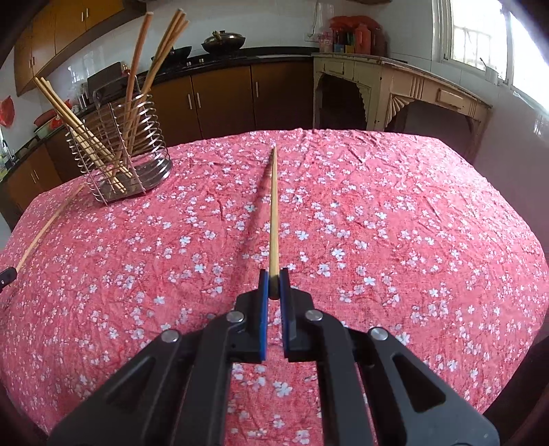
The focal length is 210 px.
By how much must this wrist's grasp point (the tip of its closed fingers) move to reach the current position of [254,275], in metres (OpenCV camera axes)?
(-0.017, 0.005, 0.037)

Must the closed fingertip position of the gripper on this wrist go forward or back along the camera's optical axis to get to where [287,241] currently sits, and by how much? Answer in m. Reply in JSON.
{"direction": "forward", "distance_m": 0.061}

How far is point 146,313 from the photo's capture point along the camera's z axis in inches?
5.46

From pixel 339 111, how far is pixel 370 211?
42.27 inches

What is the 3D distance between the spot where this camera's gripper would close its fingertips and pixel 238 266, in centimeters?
5.3

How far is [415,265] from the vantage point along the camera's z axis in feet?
0.534

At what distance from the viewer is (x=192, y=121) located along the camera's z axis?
1.221m

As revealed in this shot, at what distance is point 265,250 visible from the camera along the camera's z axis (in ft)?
0.602

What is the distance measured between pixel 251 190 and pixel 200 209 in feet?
0.211

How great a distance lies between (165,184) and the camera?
0.880 ft

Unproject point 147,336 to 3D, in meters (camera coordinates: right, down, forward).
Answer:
(-0.097, 0.088, 0.125)

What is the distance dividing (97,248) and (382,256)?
0.311 m

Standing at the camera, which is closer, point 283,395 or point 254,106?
point 283,395

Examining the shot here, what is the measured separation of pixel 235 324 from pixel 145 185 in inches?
10.36

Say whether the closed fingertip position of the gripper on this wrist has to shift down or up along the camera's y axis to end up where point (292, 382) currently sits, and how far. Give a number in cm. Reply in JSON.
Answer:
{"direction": "down", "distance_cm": 6.5}

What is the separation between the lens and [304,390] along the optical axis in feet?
0.335

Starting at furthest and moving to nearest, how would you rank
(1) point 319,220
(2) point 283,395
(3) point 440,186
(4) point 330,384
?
(3) point 440,186
(1) point 319,220
(2) point 283,395
(4) point 330,384

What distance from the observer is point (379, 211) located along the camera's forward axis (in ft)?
0.704

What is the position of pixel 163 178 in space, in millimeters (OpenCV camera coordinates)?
(-154, -64, 262)

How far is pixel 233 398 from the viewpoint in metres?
0.099

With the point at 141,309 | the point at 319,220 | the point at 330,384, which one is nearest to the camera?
the point at 330,384

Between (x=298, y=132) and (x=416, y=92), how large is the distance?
566 millimetres

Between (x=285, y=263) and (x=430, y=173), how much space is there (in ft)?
1.012

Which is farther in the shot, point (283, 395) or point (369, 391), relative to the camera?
point (283, 395)

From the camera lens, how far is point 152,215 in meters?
0.223

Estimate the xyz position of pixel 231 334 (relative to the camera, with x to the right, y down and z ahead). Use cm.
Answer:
(-1.5, 4.0, 6.7)
